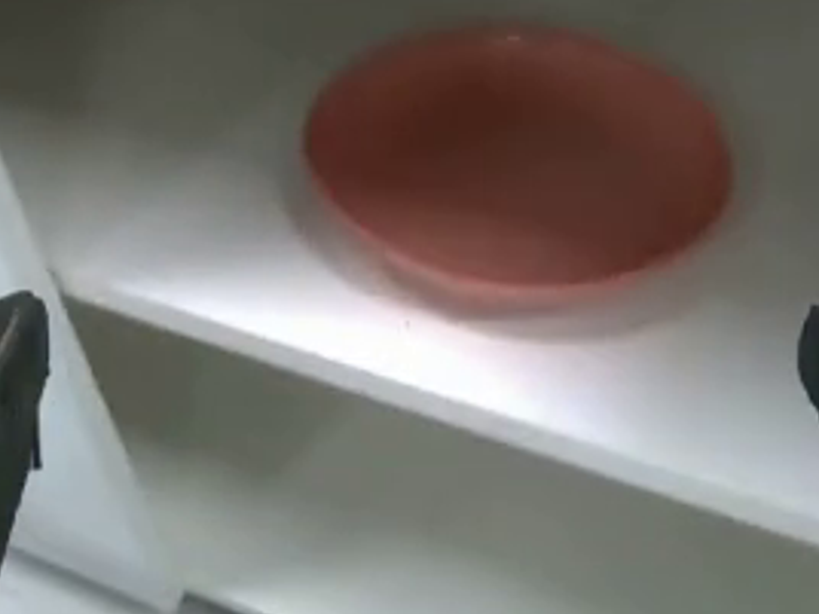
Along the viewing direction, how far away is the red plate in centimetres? about 41.7 cm
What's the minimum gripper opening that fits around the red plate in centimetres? about 16.2 cm
